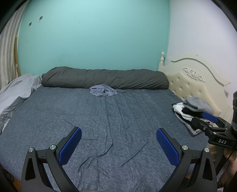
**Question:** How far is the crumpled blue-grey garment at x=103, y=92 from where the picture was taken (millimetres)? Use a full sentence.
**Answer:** The camera is separated from the crumpled blue-grey garment at x=103, y=92 by 974mm.

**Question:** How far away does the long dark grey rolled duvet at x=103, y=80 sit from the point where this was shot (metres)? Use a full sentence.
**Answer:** The estimated depth of the long dark grey rolled duvet at x=103, y=80 from the camera is 1.063m.

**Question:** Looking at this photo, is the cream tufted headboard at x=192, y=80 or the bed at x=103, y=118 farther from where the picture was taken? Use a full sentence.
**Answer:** Measured from the camera, the farther of the cream tufted headboard at x=192, y=80 and the bed at x=103, y=118 is the cream tufted headboard.

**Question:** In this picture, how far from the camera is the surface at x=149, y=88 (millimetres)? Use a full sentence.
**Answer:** The distance from the camera to the surface at x=149, y=88 is 1182mm.

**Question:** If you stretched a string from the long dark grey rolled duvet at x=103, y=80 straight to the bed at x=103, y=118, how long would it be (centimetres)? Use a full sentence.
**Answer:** A string stretched from the long dark grey rolled duvet at x=103, y=80 to the bed at x=103, y=118 would measure 55.6cm.

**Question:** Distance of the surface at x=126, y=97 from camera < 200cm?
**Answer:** Yes

